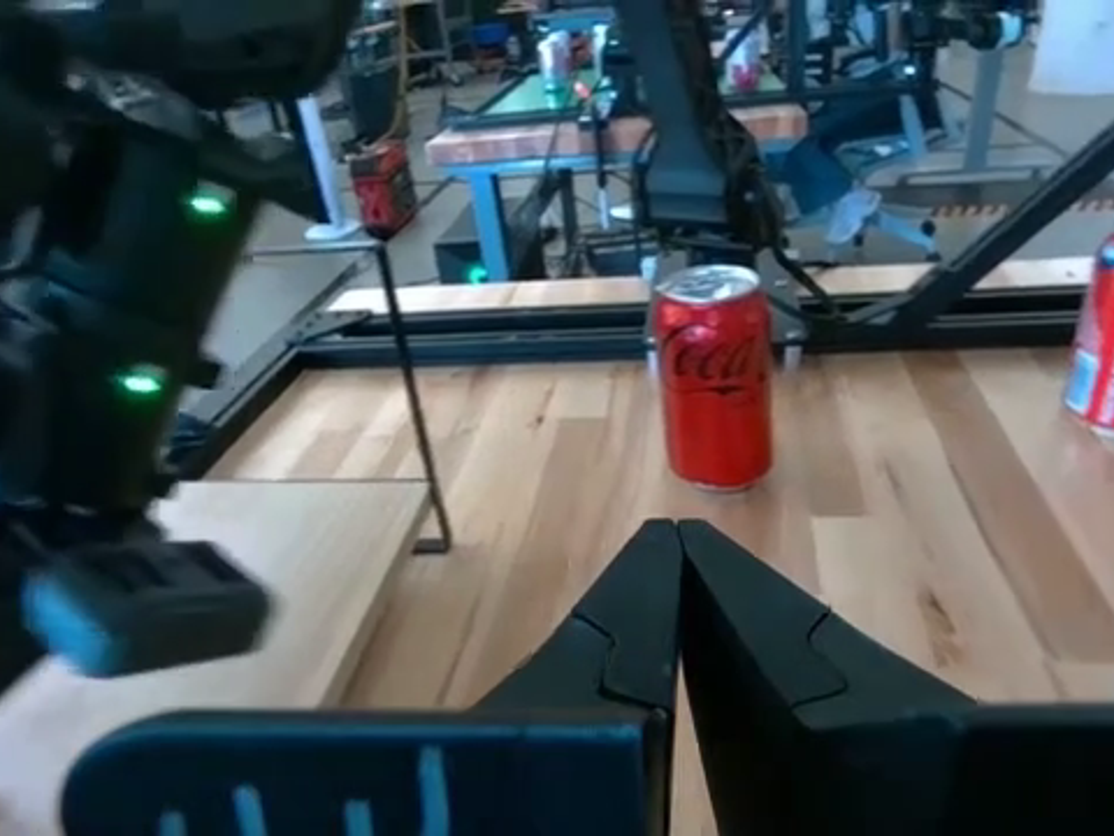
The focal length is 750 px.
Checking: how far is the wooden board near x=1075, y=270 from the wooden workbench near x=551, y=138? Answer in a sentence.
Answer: The estimated distance from the wooden workbench near x=551, y=138 to the wooden board near x=1075, y=270 is 116.7 cm.
